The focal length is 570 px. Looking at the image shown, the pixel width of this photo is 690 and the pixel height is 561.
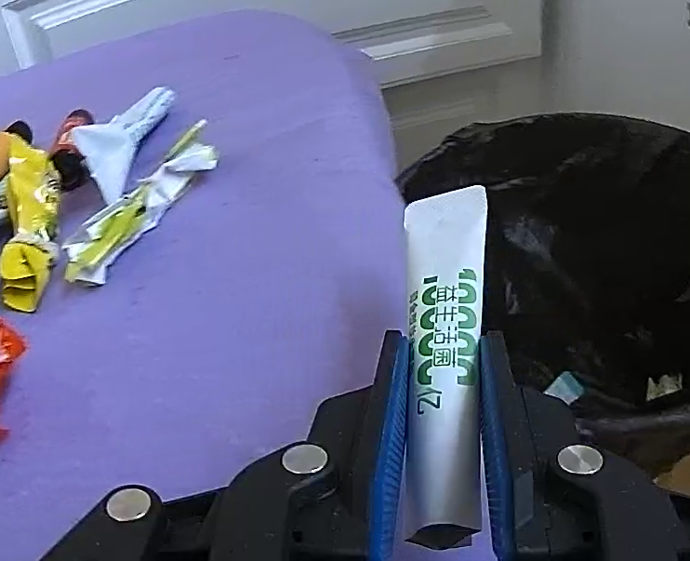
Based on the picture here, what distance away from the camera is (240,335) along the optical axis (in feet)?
0.611

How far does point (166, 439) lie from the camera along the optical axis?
0.162 meters

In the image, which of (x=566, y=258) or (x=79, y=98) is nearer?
(x=79, y=98)

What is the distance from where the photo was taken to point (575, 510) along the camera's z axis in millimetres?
71

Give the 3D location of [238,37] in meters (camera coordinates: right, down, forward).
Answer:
(-0.088, -0.185, 0.414)

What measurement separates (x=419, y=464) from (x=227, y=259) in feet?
0.436

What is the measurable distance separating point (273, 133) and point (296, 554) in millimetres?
242

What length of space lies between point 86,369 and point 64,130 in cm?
17.2

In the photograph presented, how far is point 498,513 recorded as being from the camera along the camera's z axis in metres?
0.075

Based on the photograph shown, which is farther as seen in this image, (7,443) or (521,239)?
(521,239)

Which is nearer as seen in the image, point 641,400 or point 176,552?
point 176,552

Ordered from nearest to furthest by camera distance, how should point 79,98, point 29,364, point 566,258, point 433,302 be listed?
point 433,302, point 29,364, point 79,98, point 566,258

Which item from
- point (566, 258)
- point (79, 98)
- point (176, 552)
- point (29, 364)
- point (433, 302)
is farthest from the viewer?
point (566, 258)

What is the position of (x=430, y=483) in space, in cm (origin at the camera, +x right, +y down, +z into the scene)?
(1.5, 3.8, 10.2)

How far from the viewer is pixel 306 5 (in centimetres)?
66.4

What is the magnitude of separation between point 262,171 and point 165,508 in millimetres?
197

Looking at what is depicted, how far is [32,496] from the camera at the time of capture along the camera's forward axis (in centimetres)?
15.2

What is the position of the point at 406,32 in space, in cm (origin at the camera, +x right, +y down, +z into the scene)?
(7.7, -33.3, 71.9)

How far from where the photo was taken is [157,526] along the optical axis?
7.2cm

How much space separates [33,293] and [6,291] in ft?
0.052

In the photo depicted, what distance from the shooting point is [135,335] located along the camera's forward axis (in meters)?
0.196

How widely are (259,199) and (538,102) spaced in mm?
766

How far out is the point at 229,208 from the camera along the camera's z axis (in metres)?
0.241
